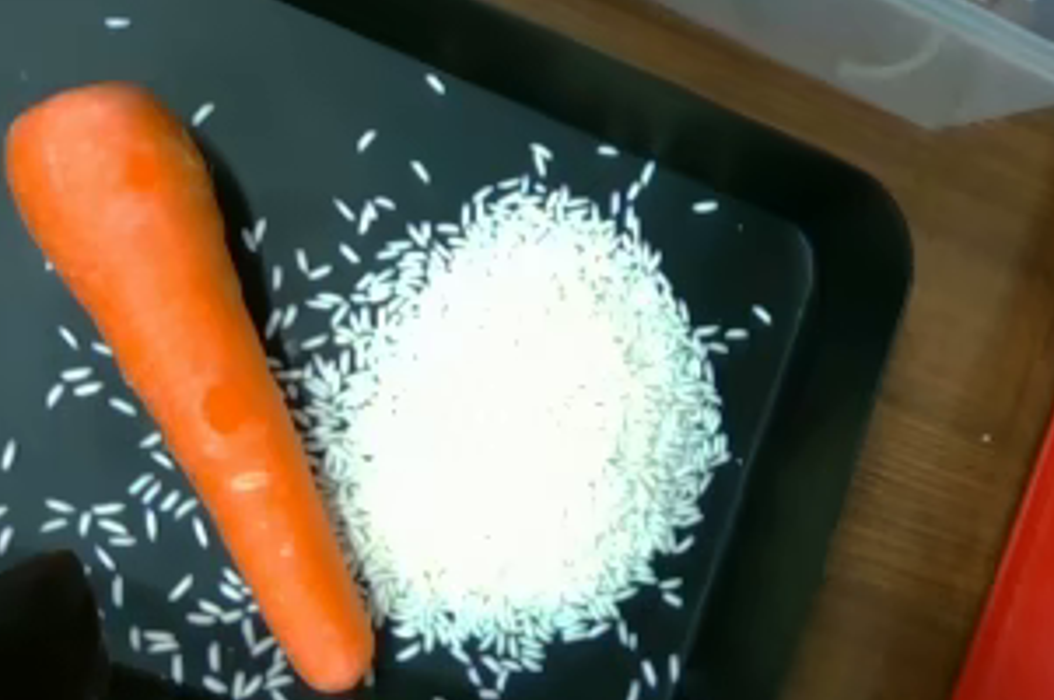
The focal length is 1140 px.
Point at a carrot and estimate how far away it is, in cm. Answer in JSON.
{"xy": [110, 183], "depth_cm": 24.3}
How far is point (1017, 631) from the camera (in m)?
0.33
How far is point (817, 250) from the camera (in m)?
0.32
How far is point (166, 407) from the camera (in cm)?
25.4
